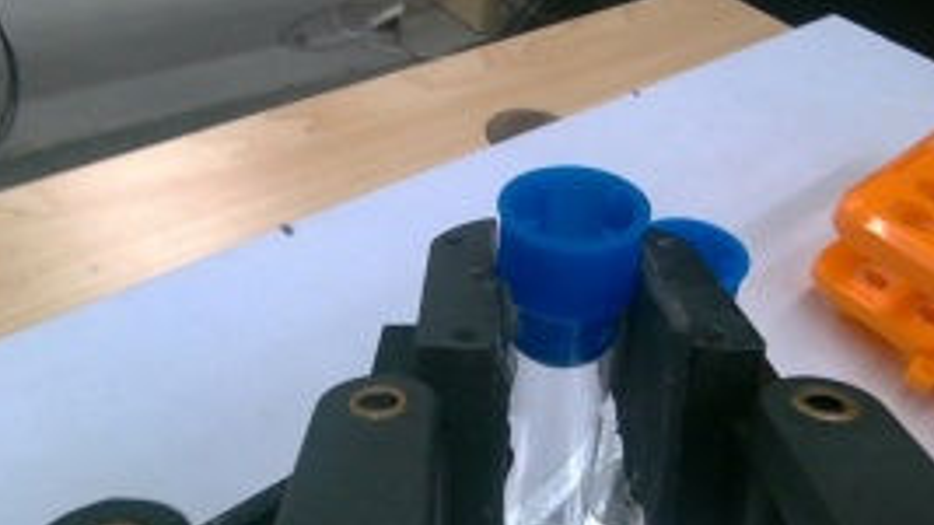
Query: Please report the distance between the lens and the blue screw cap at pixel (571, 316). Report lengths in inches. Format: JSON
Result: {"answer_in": 3.7}
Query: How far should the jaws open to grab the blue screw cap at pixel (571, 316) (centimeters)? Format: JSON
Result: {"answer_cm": 1.7}
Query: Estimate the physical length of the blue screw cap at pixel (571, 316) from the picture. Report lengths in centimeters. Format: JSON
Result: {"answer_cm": 2.7}
